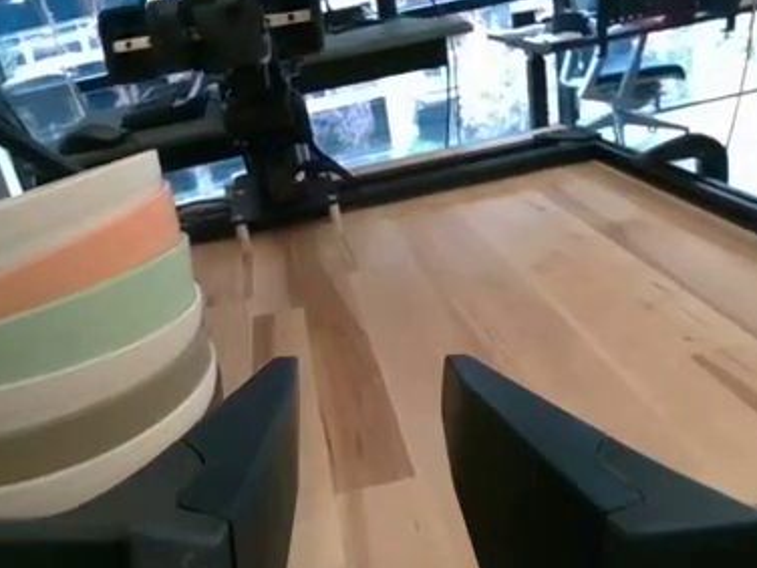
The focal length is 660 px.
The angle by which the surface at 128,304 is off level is 89°.
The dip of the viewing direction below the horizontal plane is 26°.
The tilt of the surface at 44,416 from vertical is 2°.
